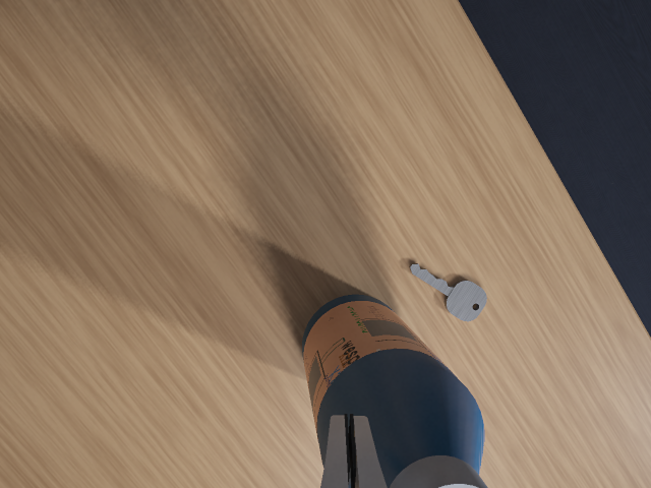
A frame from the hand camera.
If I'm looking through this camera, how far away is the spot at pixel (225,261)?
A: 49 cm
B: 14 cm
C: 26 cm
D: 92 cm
C

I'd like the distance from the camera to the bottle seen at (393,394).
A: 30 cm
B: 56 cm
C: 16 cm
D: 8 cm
C

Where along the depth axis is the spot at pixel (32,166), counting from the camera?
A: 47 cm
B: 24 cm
B

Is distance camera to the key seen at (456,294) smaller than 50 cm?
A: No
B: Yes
B

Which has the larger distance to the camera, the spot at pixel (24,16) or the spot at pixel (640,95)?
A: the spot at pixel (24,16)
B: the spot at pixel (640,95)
B

